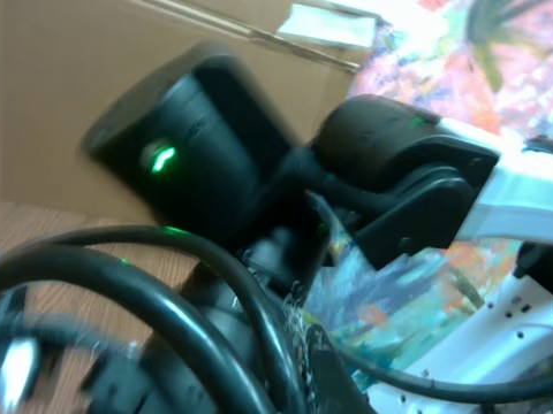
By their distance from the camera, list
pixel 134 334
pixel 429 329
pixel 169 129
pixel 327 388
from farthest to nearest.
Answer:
pixel 429 329 → pixel 134 334 → pixel 169 129 → pixel 327 388

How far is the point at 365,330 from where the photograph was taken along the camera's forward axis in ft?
3.533

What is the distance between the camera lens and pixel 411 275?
39.08 inches

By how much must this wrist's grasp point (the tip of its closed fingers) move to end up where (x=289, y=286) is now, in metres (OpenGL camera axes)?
(0.000, 0.000, -0.065)

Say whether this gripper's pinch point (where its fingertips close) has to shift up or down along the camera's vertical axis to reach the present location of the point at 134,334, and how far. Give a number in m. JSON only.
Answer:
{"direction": "down", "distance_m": 0.154}

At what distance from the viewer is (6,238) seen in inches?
26.26

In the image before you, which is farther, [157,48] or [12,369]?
[157,48]

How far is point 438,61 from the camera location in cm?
73.3

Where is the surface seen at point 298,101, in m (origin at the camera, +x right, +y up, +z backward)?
(0.045, 0.205, -0.727)

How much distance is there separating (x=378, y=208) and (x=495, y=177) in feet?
0.241

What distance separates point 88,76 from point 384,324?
0.949 m

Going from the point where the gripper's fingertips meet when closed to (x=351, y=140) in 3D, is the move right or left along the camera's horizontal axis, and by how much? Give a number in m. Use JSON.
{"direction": "right", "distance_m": 0.029}

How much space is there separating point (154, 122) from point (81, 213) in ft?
2.470

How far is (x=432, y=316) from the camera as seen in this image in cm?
107.7

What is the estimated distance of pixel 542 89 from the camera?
2.571 feet

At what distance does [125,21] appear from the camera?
2.079 ft

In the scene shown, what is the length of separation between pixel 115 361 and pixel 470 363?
0.301 metres

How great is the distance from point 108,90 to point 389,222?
66.4cm

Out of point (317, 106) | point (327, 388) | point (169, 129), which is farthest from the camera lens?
point (317, 106)

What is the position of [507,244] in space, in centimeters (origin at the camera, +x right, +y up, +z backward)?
(63.8, -10.4, -98.5)

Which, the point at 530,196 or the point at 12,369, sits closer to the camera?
the point at 12,369

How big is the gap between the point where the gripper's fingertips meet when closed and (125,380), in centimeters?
5.4

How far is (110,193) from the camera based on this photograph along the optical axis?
776mm

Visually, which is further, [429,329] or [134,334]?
[429,329]

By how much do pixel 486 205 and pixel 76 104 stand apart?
27.78 inches

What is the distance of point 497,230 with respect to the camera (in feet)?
0.663

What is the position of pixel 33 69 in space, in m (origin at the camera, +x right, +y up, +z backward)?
(-0.406, 0.231, -0.655)
